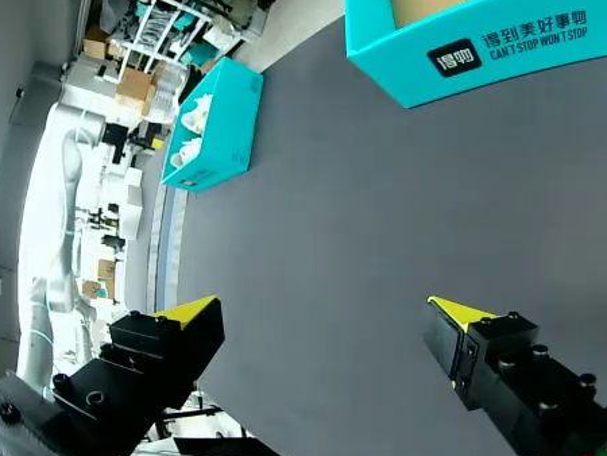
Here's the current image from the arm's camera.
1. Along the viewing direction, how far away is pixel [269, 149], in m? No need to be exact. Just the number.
0.64
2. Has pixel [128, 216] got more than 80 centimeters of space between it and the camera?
Yes.
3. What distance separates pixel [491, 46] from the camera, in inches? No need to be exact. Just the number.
8
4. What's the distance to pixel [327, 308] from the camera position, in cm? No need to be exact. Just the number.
44
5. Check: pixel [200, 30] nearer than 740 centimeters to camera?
Yes.
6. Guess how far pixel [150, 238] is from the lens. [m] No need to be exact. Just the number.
1.53
